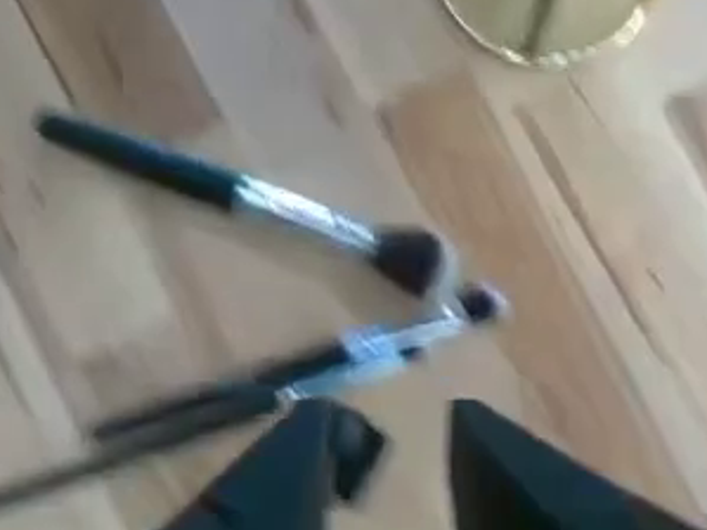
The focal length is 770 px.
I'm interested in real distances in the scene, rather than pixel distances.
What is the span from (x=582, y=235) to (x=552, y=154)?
0.03 meters

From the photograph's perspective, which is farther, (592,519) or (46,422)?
(46,422)

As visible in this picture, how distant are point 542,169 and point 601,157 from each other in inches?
0.83

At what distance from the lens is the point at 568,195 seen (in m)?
0.26

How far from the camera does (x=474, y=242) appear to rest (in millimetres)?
256

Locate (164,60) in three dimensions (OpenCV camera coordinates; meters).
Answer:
(-0.064, -0.068, 0.257)

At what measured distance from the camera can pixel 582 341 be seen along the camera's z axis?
0.25m

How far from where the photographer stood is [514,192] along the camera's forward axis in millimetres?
260

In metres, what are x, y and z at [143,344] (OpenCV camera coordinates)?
(-0.067, 0.025, 0.240)

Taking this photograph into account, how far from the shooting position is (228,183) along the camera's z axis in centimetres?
24.2

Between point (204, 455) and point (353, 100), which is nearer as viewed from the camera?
point (204, 455)

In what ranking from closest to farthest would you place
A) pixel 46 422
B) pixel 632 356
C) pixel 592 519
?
pixel 592 519 < pixel 46 422 < pixel 632 356

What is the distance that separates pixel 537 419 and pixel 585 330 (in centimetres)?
3.4

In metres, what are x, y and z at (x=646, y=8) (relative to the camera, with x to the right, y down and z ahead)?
(0.100, -0.087, 0.268)

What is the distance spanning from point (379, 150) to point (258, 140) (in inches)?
1.58

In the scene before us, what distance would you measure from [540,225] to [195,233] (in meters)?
0.11

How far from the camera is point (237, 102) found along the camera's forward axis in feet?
0.84

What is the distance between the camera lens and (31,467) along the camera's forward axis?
0.756ft

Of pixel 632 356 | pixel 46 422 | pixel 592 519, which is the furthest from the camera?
pixel 632 356

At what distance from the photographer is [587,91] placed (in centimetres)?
26.9

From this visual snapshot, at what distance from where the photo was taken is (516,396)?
0.813 ft

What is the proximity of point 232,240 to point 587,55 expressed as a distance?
0.14m

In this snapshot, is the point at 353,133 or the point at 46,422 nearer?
the point at 46,422
